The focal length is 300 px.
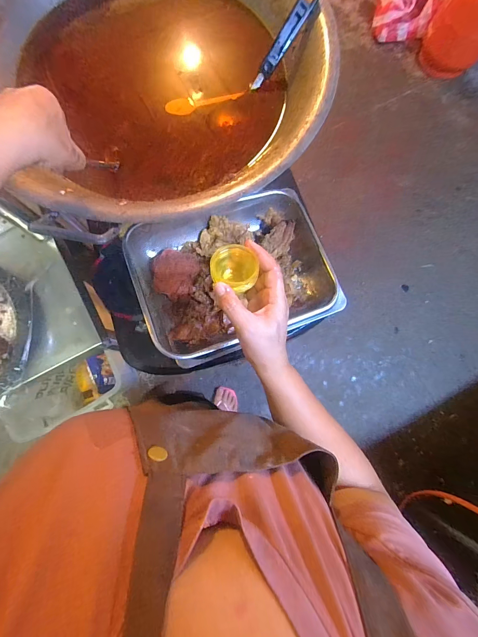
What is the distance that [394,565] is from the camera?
21.5 centimetres

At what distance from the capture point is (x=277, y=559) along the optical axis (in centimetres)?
19.2

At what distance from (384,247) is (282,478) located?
1478 millimetres

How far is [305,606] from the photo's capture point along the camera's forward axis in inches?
6.76

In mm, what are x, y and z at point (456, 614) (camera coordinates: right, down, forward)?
(134, 183, 187)

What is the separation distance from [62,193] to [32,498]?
0.357m

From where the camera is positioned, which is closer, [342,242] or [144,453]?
[144,453]

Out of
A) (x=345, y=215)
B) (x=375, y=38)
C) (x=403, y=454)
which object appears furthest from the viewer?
(x=375, y=38)

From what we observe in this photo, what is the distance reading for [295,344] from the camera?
127.9 cm

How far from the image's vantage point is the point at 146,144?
477 millimetres

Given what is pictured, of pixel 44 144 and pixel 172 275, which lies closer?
pixel 44 144

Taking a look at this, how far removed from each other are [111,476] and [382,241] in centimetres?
155.9

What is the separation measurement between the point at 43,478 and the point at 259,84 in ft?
1.935

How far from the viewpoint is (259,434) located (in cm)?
30.0

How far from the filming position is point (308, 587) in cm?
18.0

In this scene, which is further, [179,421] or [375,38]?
[375,38]

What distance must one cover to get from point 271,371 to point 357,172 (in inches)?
60.10

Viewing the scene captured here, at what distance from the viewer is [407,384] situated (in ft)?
4.122

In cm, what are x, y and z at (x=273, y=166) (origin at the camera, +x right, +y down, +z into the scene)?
(4.5, -20.2, 40.2)

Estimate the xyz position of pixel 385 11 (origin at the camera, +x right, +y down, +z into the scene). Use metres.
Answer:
(0.834, -1.747, 1.721)

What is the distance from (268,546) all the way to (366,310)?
4.352ft

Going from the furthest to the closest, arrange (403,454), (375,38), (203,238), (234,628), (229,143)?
1. (375,38)
2. (403,454)
3. (203,238)
4. (229,143)
5. (234,628)

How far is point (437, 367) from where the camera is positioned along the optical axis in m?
1.302
